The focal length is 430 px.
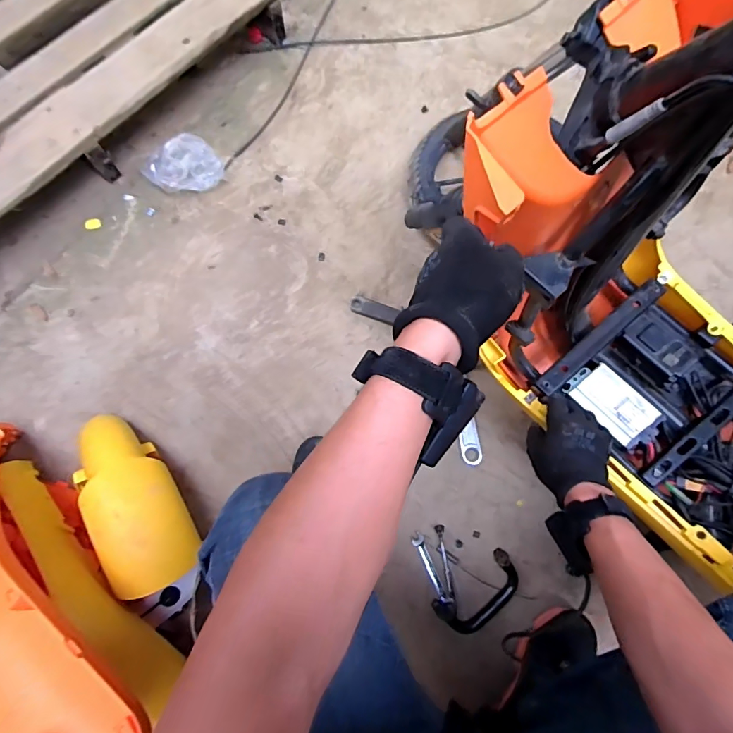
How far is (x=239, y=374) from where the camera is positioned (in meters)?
0.83

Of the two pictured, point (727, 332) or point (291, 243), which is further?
point (291, 243)

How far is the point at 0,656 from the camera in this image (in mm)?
513

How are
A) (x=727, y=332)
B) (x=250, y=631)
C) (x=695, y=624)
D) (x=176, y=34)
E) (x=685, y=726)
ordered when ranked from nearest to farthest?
(x=250, y=631) < (x=685, y=726) < (x=695, y=624) < (x=727, y=332) < (x=176, y=34)

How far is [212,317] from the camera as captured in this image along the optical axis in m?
0.86

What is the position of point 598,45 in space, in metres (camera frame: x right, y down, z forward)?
(0.193, -0.267, 0.356)

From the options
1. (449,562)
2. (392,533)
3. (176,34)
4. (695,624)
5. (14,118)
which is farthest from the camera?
(176,34)

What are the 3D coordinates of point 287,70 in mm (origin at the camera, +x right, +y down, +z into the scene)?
(-190, -717, 1037)

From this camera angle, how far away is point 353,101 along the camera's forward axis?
3.347 ft

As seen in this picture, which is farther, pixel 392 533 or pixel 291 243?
pixel 291 243

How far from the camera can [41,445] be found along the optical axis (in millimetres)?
804

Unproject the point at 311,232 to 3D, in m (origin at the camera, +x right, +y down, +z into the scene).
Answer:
(-0.118, -0.287, 0.914)

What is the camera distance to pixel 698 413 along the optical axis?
0.59m

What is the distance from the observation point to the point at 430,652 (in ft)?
2.28

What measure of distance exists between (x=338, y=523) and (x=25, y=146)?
101.8 cm

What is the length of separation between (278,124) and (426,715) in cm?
109.3

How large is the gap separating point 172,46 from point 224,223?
1.271ft

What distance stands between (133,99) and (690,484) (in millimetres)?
1195

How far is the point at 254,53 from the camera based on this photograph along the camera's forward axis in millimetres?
1045

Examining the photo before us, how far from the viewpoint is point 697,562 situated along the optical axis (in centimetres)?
53.4

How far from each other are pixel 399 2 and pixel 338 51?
22.4cm

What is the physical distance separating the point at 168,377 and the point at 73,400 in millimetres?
193
